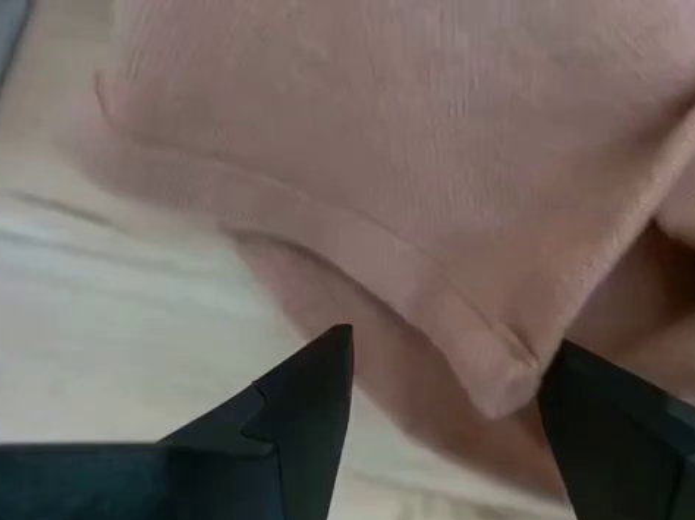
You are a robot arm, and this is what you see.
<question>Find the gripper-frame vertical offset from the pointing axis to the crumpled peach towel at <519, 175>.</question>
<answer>Up by 3.7 cm.</answer>
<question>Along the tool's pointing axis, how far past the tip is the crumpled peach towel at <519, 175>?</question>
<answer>About 1.6 cm.</answer>
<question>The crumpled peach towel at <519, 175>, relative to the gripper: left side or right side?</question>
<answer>Right.</answer>
